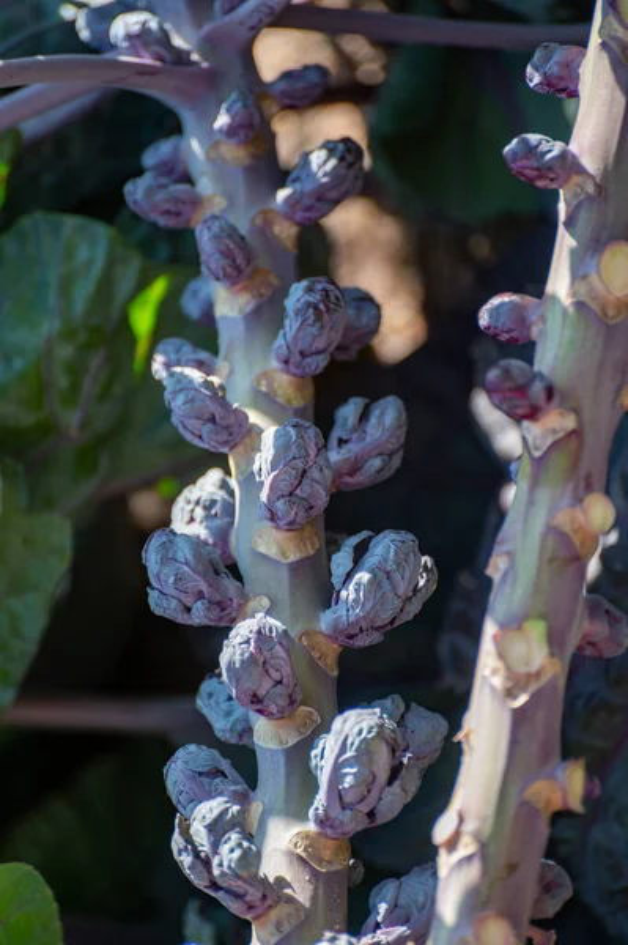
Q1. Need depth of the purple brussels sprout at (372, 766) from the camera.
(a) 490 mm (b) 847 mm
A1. (a)

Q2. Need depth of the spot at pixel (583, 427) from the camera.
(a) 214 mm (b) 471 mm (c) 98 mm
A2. (b)

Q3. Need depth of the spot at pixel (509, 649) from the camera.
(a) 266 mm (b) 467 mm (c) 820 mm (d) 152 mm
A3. (b)

